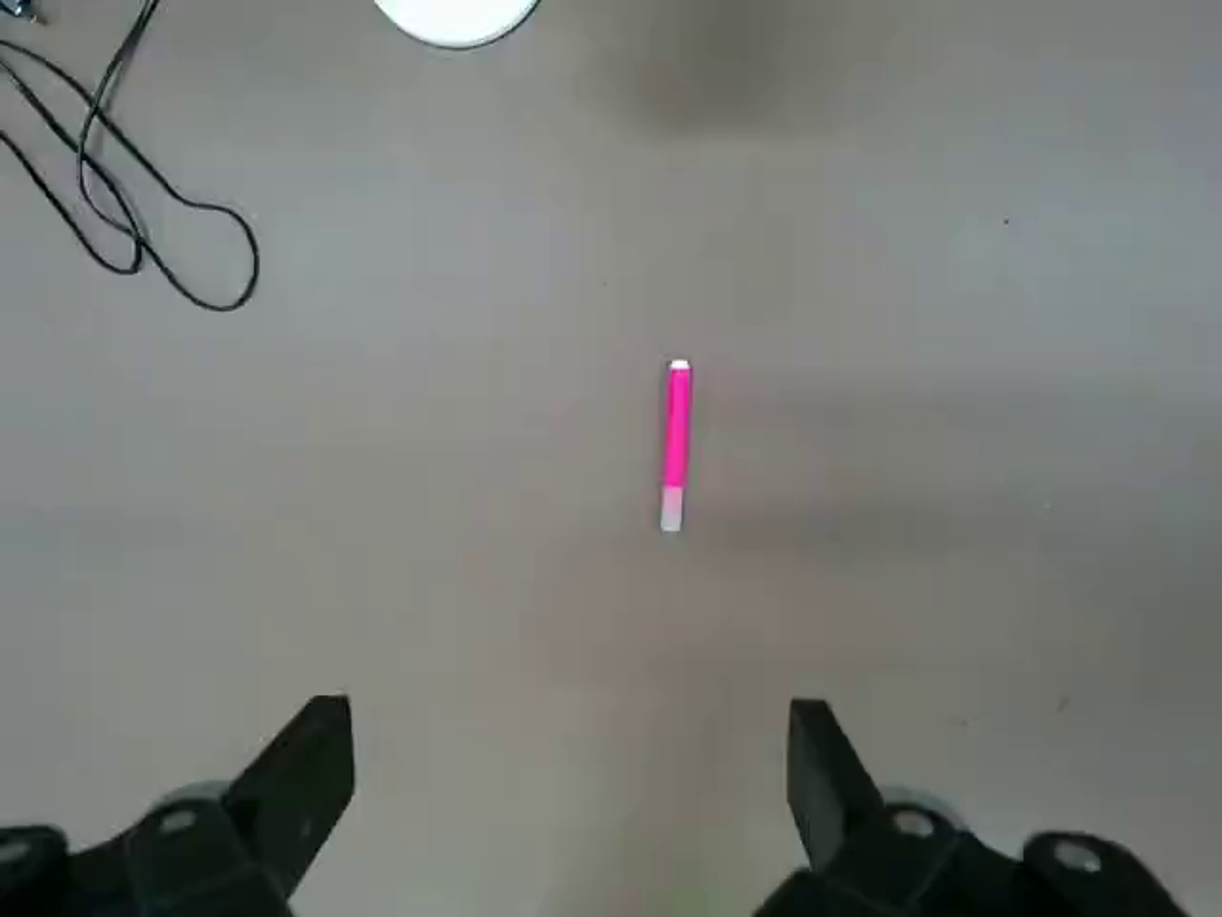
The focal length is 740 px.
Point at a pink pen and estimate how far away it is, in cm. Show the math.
Pixel: (680, 371)
Endpoints: (672, 532), (680, 360)
Size in the image = sqrt((680 - 672)**2 + (532 - 360)**2) = 172 px
Real size ~ 13.5 cm
Depth = focal length * real size / size in the image = 740 * 13.5 / 172 = 58.1 cm
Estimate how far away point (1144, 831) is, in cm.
64.7
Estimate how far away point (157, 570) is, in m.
0.610
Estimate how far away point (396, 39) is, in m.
0.527
